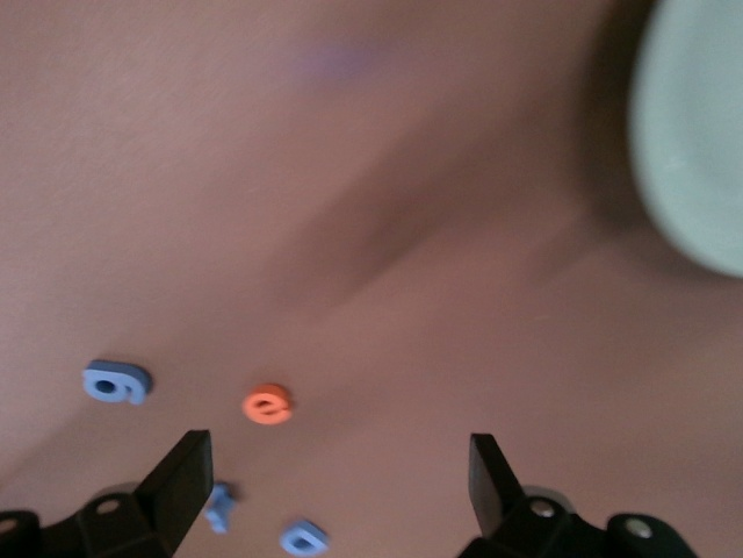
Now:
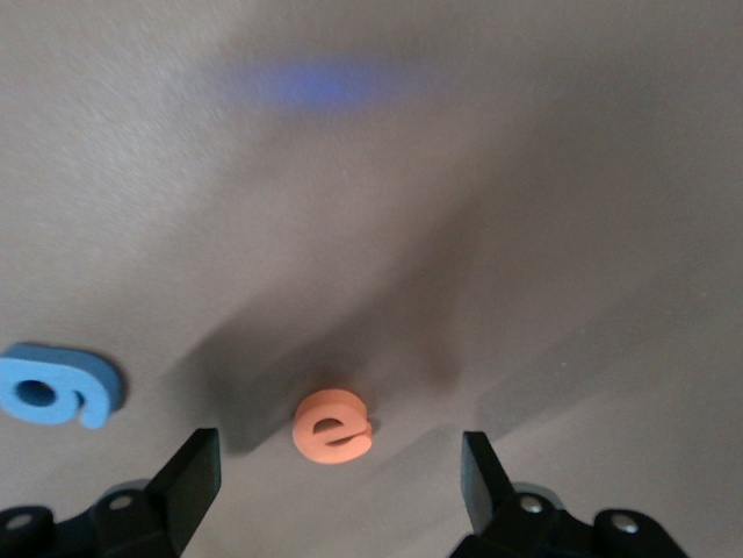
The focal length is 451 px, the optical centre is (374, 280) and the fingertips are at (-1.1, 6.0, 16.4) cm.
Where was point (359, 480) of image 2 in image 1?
[285, 433]
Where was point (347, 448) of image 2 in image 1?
[275, 416]
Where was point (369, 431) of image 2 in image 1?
[289, 408]
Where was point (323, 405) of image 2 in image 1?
[261, 393]
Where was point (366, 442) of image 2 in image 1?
[287, 413]
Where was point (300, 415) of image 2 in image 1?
[248, 397]
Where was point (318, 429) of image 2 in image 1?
[258, 406]
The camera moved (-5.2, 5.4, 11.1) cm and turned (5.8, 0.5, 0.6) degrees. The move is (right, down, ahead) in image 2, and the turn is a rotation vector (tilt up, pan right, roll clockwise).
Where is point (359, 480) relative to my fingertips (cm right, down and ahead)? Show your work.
Same point in image 1: (285, 433)
Lens distortion: small
Without the rotation = (285, 433) rotated by (-5.8, -0.5, -0.6) degrees = (279, 487)
Shift in x = 279 − 359 = -80 px
Pixels from centre = 279 − 374 = -95 px
Depth = (focal length × move right − pixels from centre × move ahead) / shift = (451 × (-5.2) − (-95) × 11.1) / (-80) = (-2345.2 − (-1054.5)) / (-80) = -1290.7 / (-80) = 16.1 cm
Right of the camera = (x − centre x) × depth / focal length = (359 − 374) × 16.1 / 451 = -0.5 cm
Down from the camera = (y − centre y) × depth / focal length = (480 − 280) × 16.1 / 451 = 7.1 cm
From the fingertips = (right, down, depth) − fingertips = (-0.5, 7.1, 16.1) − (-1.1, 6.0, 16.4) = (0.6, 1.1, -0.3) cm
If I closed now, would that point be between the fingertips? maybe
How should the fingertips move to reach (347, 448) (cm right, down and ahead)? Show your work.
Same point in image 1: (275, 416)
Lens distortion: small
Without the rotation = (275, 416) rotated by (-5.8, -0.5, -0.6) degrees = (269, 469)
Shift in x = 269 − 347 = -78 px
Pixels from centre = 269 − 374 = -105 px
Depth = (focal length × move right − pixels from centre × move ahead) / shift = (451 × (-5.2) − (-105) × 11.1) / (-78) = (-2345.2 − (-1165.5)) / (-78) = -1179.7 / (-78) = 15.1 cm
Right of the camera = (x − centre x) × depth / focal length = (347 − 374) × 15.1 / 451 = -0.9 cm
Down from the camera = (y − centre y) × depth / focal length = (448 − 280) × 15.1 / 451 = 5.6 cm
From the fingertips = (right, down, depth) − fingertips = (-0.9, 5.6, 15.1) − (-1.1, 6.0, 16.4) = (0.2, -0.4, -1.3) cm
If I closed now, would that point be between the fingertips? yes
